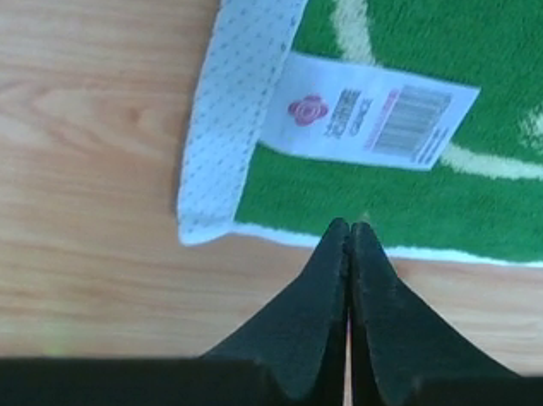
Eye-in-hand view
max dimension of the white label @ (336, 110): 4.8 centimeters
the white label @ (336, 110) camera range: 16.2 centimeters
viewer distance to the barcode label @ (408, 127): 17.1 centimeters
